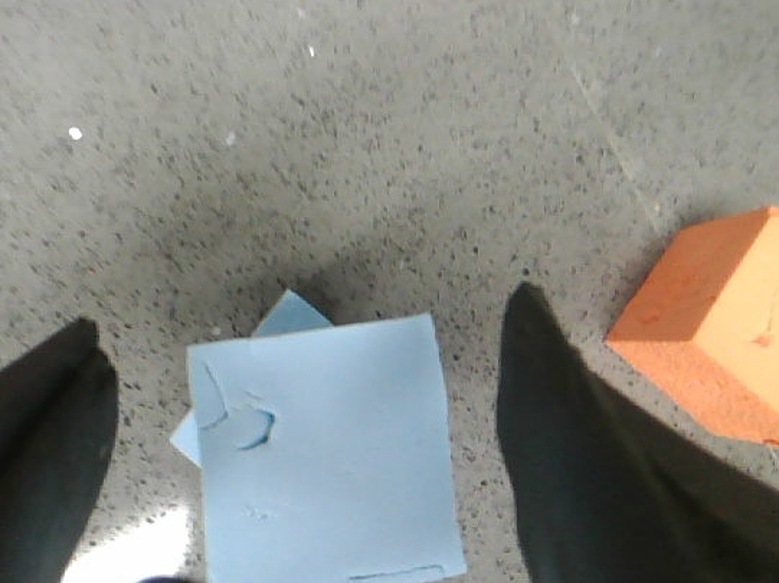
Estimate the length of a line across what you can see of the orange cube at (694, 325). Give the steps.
True size ≈ 7.7 cm
Edges: (694, 226), (694, 416)
Size in pixels = 416 − 226 = 190 px
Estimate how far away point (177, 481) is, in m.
0.268
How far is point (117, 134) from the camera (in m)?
0.289
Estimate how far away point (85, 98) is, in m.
0.290
